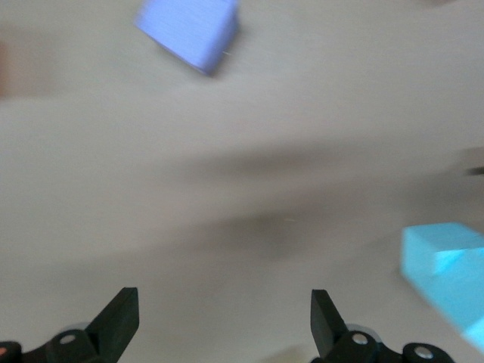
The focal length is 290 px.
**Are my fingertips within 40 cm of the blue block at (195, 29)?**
Yes

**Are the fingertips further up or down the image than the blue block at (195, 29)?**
Down

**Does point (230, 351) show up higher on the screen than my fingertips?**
No

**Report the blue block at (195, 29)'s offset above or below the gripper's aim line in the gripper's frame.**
Up 17.7 cm

